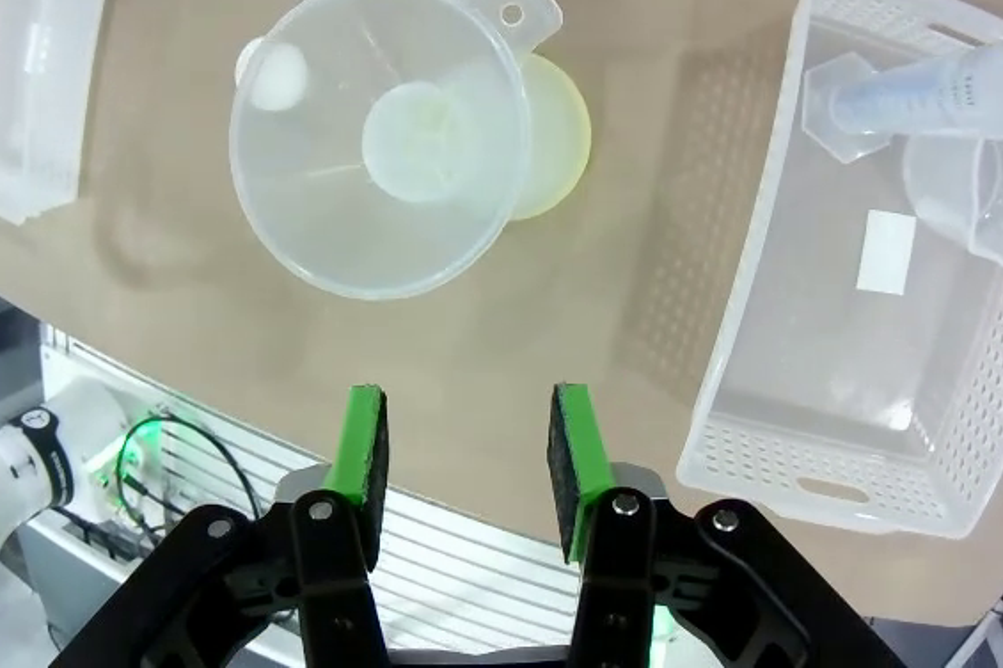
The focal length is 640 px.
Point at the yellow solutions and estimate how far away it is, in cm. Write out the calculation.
Pixel: (567, 143)
Edge pixels: (550, 209), (558, 67)
Size in pixels = √((558 - 550)² + (209 - 67)²) = 142 px
Physical size ≈ 8.4 cm
Depth = focal length × physical size / size in pixels = 640 × 8.4 / 142 = 37.9 cm
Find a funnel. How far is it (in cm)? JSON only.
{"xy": [375, 135], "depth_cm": 24.7}
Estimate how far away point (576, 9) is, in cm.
37.1
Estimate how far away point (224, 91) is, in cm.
45.5
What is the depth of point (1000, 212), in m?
0.304
